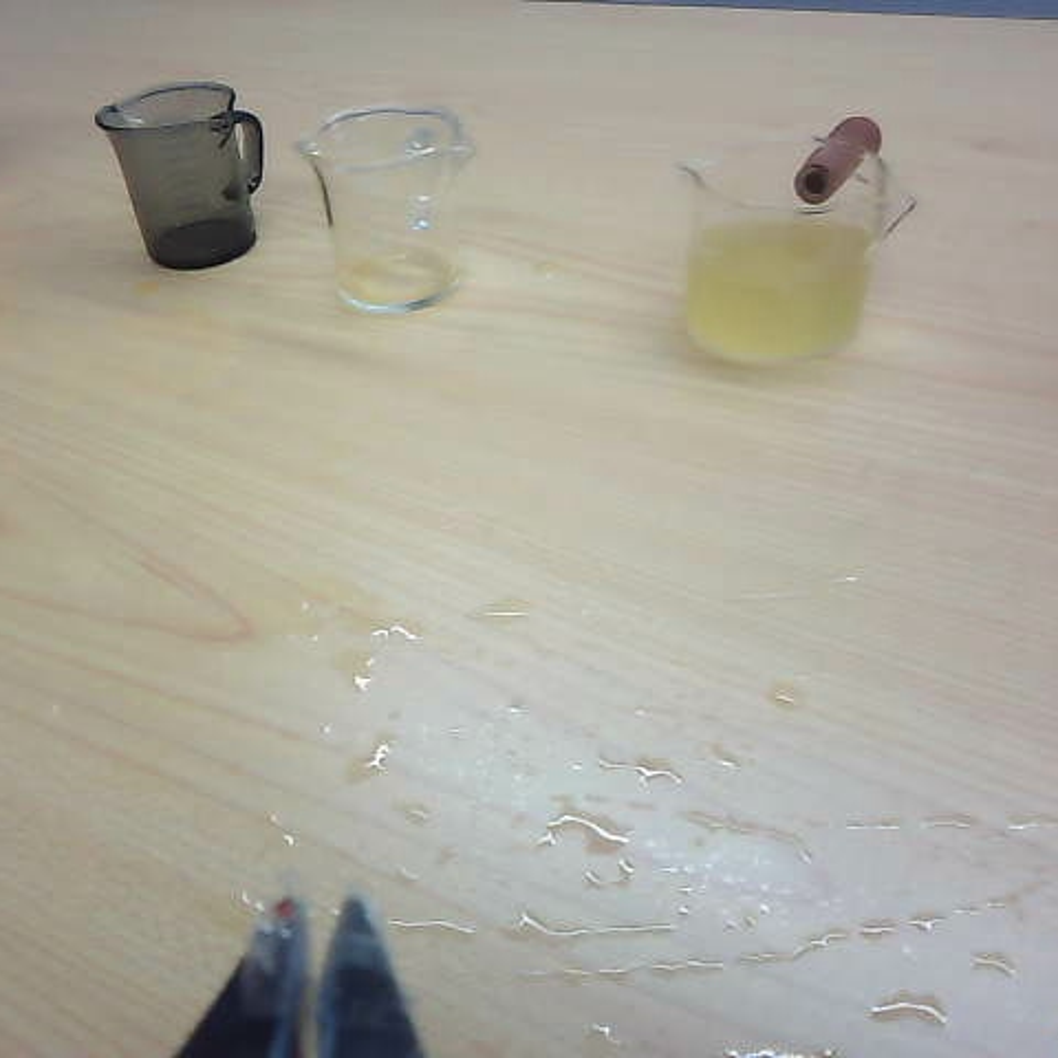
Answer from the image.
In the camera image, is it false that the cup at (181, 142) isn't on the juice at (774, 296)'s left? yes
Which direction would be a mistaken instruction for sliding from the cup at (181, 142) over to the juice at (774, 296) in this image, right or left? left
